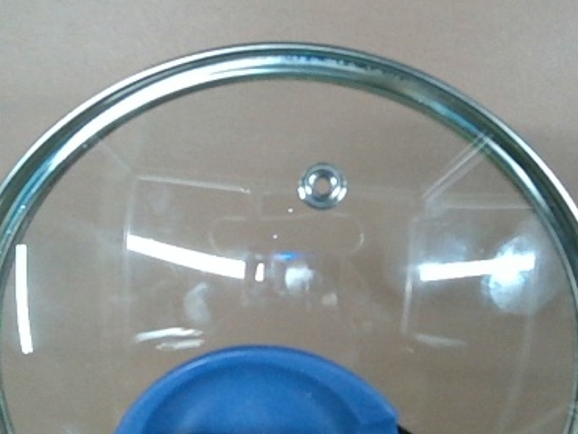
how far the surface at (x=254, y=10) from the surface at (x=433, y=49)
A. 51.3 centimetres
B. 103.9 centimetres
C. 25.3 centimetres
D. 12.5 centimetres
D.

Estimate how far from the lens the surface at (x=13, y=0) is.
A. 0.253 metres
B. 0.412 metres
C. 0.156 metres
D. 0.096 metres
B.

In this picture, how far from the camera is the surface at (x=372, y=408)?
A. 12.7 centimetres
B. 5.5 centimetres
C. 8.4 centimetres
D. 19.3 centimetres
A.

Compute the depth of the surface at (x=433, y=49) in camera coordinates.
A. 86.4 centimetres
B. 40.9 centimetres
B.

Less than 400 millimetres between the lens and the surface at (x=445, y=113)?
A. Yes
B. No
A.

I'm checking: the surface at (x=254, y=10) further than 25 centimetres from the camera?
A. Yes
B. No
A.

